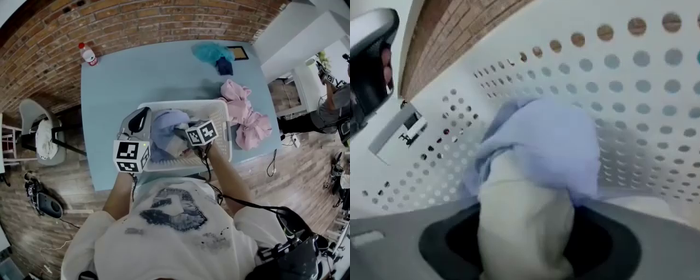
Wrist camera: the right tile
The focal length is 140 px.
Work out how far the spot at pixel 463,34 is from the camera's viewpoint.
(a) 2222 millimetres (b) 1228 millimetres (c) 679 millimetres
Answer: (c)
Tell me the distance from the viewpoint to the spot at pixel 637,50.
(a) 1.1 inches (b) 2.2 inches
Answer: (b)
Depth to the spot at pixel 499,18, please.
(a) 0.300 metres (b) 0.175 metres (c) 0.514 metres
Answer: (c)
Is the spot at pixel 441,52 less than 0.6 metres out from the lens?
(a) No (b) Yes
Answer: (a)
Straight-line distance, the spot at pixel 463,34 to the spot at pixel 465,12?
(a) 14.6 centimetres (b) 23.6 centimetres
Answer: (a)
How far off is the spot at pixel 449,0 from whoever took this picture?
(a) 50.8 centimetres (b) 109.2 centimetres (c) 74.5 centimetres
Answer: (a)
